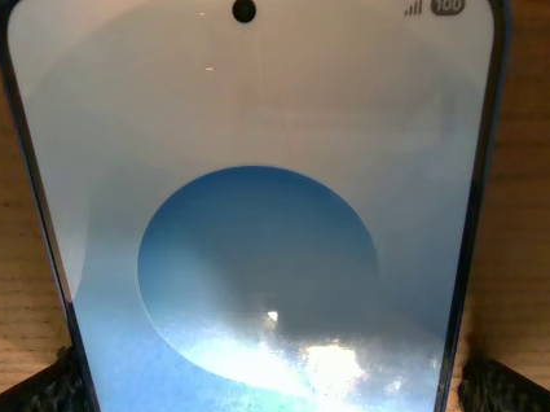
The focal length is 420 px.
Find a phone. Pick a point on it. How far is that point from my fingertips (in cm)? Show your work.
Where the fingertips would meet: at (276, 383), depth ≈ 9.5 cm
Phone: at (256, 134), depth ≈ 6.6 cm
Ahead = object depth - fingertip depth = 6.6 - 9.5 = -2.9 cm
Right of the fingertips ≈ -0.3 cm
Down from the fingertips ≈ -4.9 cm
Straight-line distance = sqrt(ahead^2 + right^2 + down^2) = sqrt((-2.9)^2 + (-0.3)^2 + (-4.9)^2) = 5.7 cm
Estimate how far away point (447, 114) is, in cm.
6.4
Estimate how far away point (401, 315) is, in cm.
8.0
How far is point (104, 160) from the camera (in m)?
0.07
